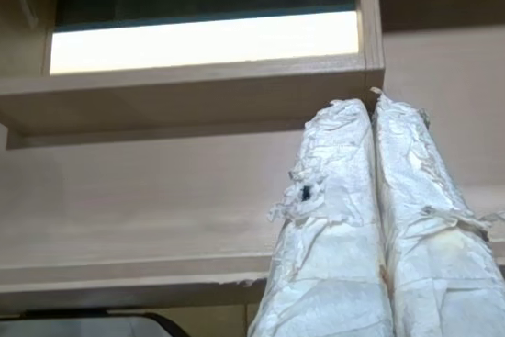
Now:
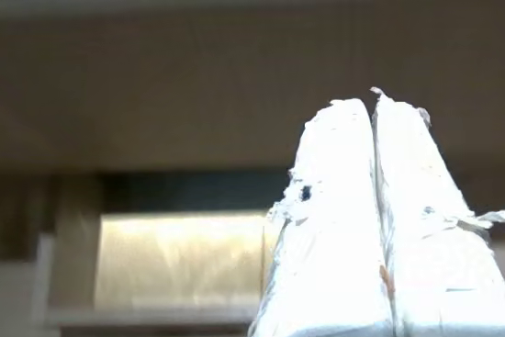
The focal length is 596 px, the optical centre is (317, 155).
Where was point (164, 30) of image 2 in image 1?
out of view
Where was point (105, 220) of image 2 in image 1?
[58, 30]
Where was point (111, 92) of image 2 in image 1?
out of view
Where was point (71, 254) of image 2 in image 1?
[12, 38]
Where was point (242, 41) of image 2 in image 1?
out of view
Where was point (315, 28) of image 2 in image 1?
out of view
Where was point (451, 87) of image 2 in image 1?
out of view
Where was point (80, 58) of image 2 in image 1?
out of view
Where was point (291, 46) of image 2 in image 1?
out of view
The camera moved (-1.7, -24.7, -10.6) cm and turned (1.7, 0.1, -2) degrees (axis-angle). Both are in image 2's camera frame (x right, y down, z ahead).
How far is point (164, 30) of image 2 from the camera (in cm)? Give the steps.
Match in image 1: out of view, so can't triangulate
Depth by eye: about 38.1 cm
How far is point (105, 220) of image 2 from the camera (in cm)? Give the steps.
Match in image 1: (58, 30)
Lens distortion: small
Corrected for the turn = (58, 30) rotated by (-1.7, -0.1, 2) degrees = (63, 39)
Shift in y = 39 - 220 = -181 px
Pixels from centre = 39 - 155 = -116 px
Depth = (focal length * move down - pixels from centre * move ahead) / shift = (596 * (-24.7) - (-116) * (-10.6)) / (-181) = (-14721.2 - 1229.6) / (-181) = -15950.8 / (-181) = 88.1 cm
